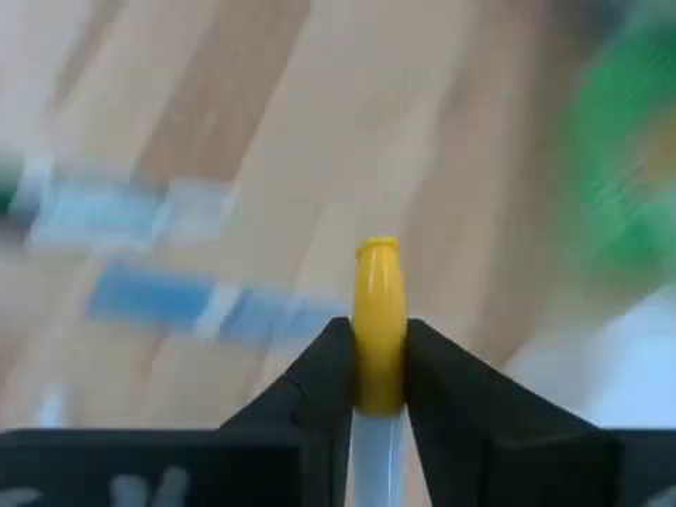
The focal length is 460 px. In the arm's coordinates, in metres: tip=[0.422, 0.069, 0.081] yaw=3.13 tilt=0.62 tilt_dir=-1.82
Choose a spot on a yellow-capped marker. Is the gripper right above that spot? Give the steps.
Yellow-capped marker: at (378, 311)
Where the gripper would land: (377, 333)
Offset right in the picture ~ -0.003 m
Offset up in the picture ~ 0.003 m
Picture right, in the arm's axes = (cos(yaw), sin(yaw)) = (cos(3.13), sin(3.13)) = (-1.000, 0.012)
Picture up, in the arm's axes = (-sin(yaw), cos(yaw)) = (-0.012, -1.000)
Move = offset right * picture right + offset up * picture up = -0.003 * (-1.000, 0.012) + 0.003 * (-0.012, -1.000) = (0.003, -0.003) m
Goal = tip + move = (0.422, 0.069) + (0.003, -0.003) = (0.425, 0.066) m
Length of the move = sqrt(0.003**2 + (-0.003)**2) = 0.004 m
Lined up (within 0.02 m)? 0.004 < 0.02, so yes
